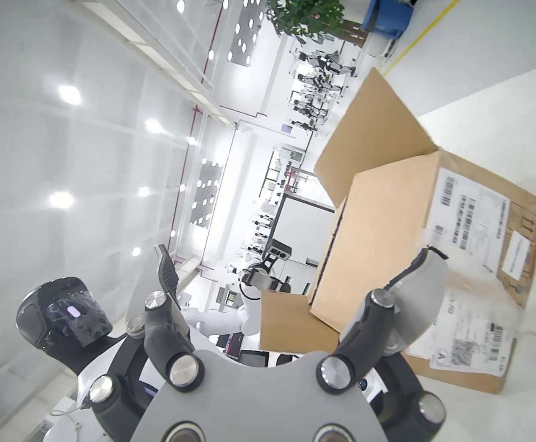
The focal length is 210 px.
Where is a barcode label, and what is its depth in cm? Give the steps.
Position in the image: (449, 183)
Edges: (444, 205), (450, 177)
Apparent span = √((450 − 444)² + (205 − 177)²) = 29 px
True span ≈ 3.0 cm
Depth = focal length × true span ÷ apparent span = 210 × 3.0 ÷ 29 = 21.7 cm
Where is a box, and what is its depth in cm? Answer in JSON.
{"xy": [380, 168], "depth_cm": 30.5}
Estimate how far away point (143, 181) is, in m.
4.48
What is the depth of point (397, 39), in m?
2.35
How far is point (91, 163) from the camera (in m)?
3.38
